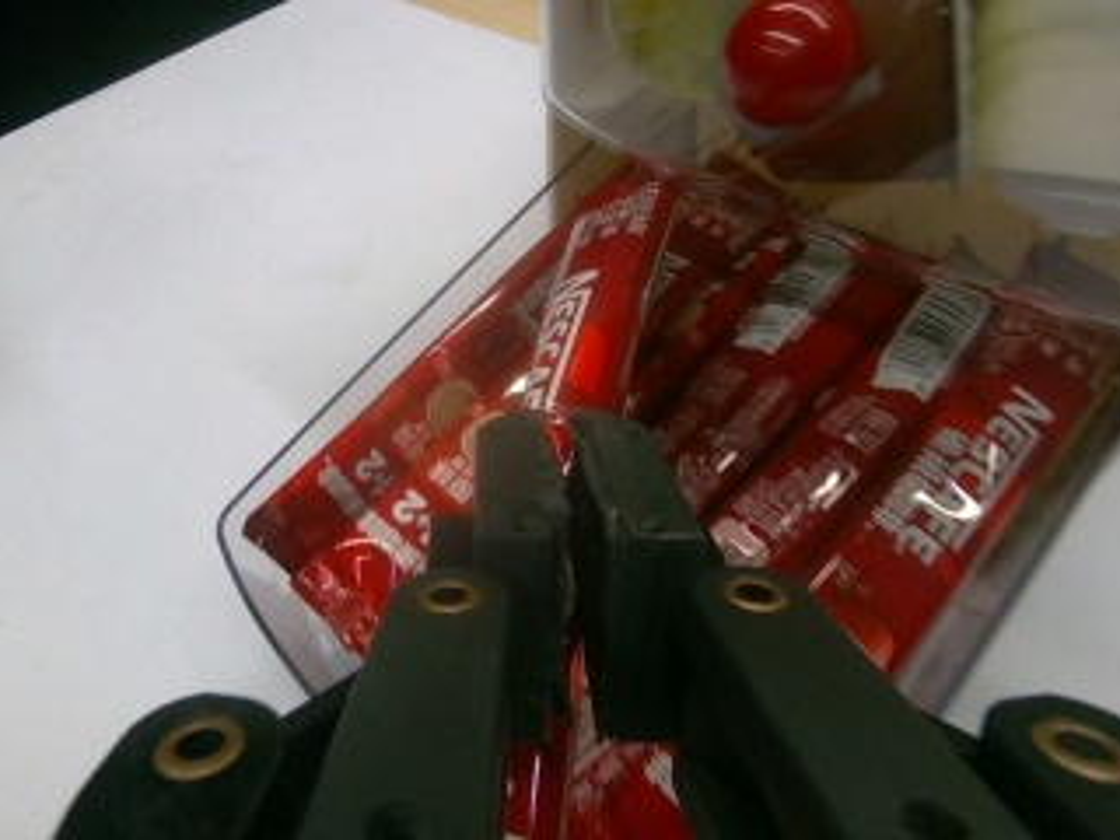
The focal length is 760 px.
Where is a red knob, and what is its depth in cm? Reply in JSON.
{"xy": [792, 43], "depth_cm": 9.8}
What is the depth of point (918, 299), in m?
0.16
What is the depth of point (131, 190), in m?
0.35
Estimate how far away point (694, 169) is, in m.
0.14
